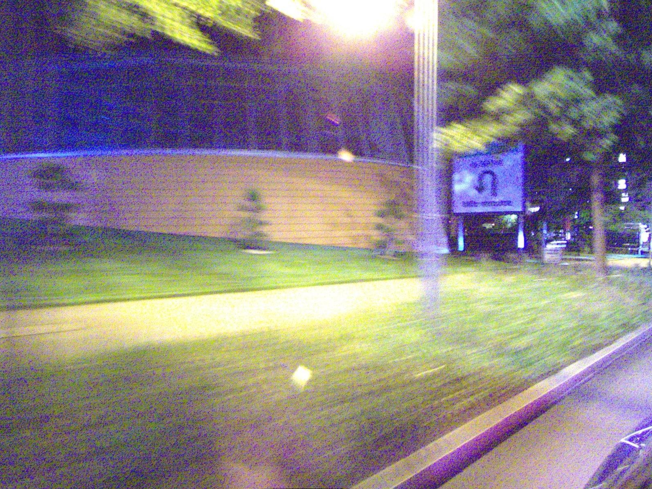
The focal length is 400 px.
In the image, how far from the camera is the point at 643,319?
24.2 feet

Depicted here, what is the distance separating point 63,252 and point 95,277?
8.93ft

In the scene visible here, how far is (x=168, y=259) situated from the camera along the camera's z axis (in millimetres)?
10812

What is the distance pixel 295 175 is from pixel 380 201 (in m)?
4.69

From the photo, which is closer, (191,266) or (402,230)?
(191,266)

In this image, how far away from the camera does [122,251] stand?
36.9ft

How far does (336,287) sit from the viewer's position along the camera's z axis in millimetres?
9808

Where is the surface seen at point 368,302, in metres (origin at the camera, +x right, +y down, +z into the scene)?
(0.77, 1.03, 7.50)

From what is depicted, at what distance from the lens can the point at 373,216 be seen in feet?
65.4

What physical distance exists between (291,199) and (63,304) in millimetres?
12213

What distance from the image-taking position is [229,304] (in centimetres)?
722

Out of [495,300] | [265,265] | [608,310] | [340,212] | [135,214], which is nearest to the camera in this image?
[495,300]

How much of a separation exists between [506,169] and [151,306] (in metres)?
19.7

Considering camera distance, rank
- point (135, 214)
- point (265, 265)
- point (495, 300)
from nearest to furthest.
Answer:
1. point (495, 300)
2. point (265, 265)
3. point (135, 214)

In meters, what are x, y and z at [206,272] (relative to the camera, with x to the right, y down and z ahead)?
(-3.00, 0.67, 10.04)

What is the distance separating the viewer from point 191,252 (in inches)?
475

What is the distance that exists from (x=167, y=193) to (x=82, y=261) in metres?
7.91

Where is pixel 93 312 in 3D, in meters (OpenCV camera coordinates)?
(-3.57, 1.01, 6.08)

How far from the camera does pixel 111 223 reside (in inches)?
651

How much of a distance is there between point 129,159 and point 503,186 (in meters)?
18.3

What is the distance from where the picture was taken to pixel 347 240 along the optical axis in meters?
18.9

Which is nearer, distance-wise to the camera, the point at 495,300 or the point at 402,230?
the point at 495,300

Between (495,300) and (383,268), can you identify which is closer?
(495,300)
